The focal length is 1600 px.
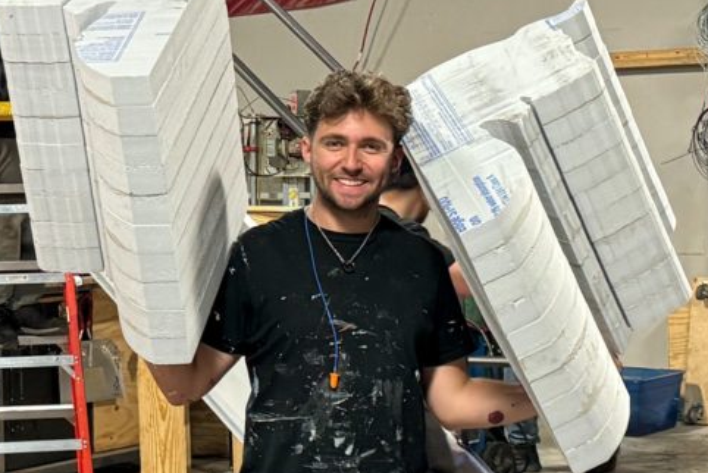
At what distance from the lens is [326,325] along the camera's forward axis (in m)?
2.61

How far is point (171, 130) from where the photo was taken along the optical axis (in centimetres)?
251

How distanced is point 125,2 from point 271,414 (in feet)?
2.36

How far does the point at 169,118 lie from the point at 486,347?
4.90 metres

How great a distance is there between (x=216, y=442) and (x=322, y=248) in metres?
5.17

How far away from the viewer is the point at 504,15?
9790mm

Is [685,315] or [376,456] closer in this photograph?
[376,456]

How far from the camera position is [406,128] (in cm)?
256

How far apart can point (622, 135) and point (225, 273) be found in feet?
2.31

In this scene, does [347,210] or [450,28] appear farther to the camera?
[450,28]

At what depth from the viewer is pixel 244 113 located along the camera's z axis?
999cm

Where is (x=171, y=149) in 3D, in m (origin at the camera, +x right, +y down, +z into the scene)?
(-0.29, -0.14, 2.50)

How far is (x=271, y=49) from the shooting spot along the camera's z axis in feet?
34.8

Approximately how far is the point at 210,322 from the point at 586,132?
2.29 ft

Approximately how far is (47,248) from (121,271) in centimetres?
25

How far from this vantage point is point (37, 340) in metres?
5.32

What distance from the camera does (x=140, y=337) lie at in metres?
2.54

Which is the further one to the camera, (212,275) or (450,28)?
(450,28)

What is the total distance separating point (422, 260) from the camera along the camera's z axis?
8.75 feet

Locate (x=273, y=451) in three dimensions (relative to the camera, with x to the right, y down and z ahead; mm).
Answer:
(-132, 355, 2621)

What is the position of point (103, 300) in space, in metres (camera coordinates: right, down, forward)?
(-1.08, 0.28, 6.85)
